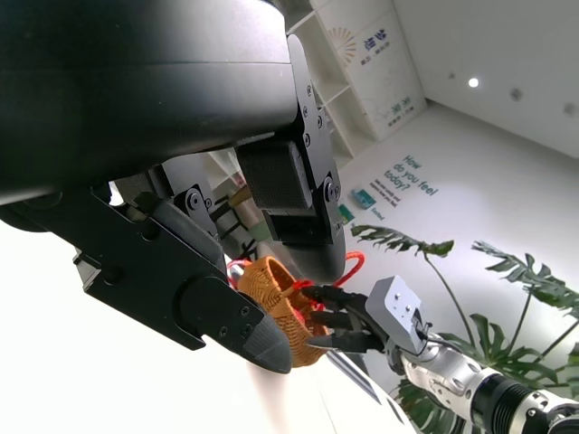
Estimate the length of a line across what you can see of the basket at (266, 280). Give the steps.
Real size ≈ 17.7 cm
Opposite edges: (252, 263), (318, 358)
Size in the image = sqrt((318 - 252)^2 + (358 - 263)^2) = 116 px
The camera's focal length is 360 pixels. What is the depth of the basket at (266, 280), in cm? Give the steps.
Distance from the camera = focal length * real size / size in the image = 360 * 17.7 / 116 = 54.9 cm
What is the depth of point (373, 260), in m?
3.35
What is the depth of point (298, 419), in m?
0.50
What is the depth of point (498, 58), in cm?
306.6
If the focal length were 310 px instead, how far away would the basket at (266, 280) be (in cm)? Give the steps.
Distance from the camera = focal length * real size / size in the image = 310 * 17.7 / 116 = 47.3 cm
